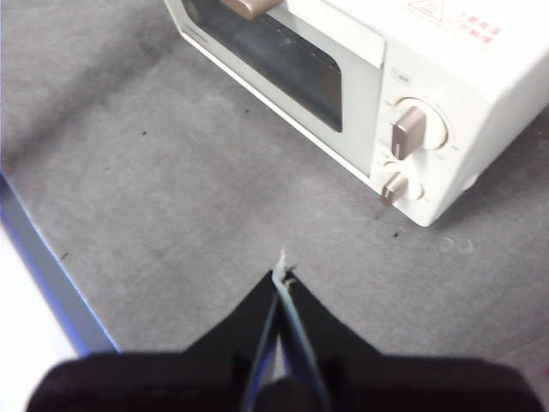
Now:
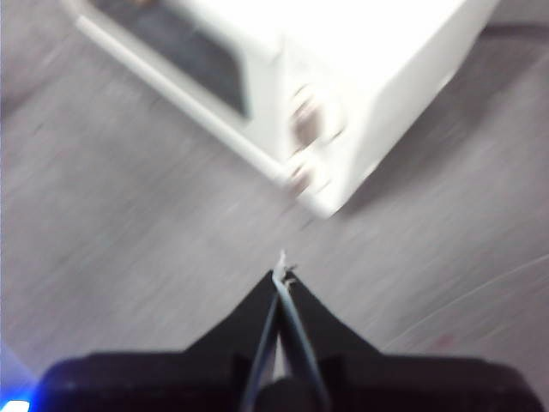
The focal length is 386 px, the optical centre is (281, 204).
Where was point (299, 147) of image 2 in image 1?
[393, 159]
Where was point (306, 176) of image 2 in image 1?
[398, 187]
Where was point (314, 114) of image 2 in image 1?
[412, 128]
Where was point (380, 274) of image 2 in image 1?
[474, 295]
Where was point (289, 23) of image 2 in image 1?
[395, 33]
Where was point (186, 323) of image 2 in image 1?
hidden
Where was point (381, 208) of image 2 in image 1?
[477, 223]
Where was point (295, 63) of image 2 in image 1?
[398, 74]
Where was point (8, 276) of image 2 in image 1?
[113, 267]
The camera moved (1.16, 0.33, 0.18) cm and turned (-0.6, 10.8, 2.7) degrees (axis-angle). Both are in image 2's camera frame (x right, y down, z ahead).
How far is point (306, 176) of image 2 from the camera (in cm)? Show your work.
In image 1: (398, 187)
Lens distortion: small
Corrected for the turn = (398, 187) rotated by (0.6, -10.8, -2.7) degrees = (321, 180)
Shift in x = 321 − 306 = 15 px
Pixels from centre = 321 − 281 = 40 px
Depth = (focal length × move right − pixels from centre × move ahead) ÷ shift = (386 × 1.16 − 40 × 0.18) ÷ 15 = (447.76 − 7.2) ÷ 15 = 440.56 ÷ 15 = 29.4 cm
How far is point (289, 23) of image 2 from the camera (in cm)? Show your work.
In image 1: (395, 33)
Lens distortion: small
Corrected for the turn = (395, 33) rotated by (0.6, -10.8, -2.7) degrees = (312, 31)
Shift in x = 312 − 289 = 23 px
Pixels from centre = 312 − 281 = 31 px
Depth = (focal length × move right − pixels from centre × move ahead) ÷ shift = (386 × 1.16 − 31 × 0.18) ÷ 23 = (447.76 − 5.58) ÷ 23 = 442.18 ÷ 23 = 19.2 cm
